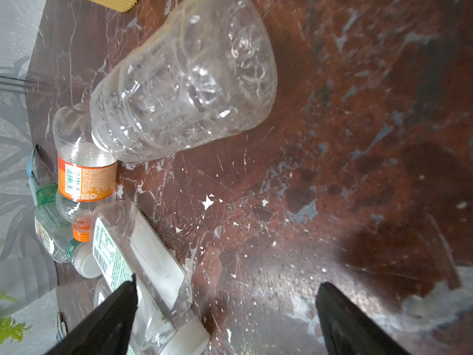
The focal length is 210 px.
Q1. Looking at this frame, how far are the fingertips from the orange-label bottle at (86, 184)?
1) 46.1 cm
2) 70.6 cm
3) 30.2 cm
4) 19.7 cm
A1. 4

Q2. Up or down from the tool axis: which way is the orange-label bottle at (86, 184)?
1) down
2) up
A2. 1

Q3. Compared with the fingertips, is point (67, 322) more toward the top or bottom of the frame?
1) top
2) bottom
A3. 2

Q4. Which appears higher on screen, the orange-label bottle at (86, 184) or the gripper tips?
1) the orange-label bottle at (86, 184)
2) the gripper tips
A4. 1

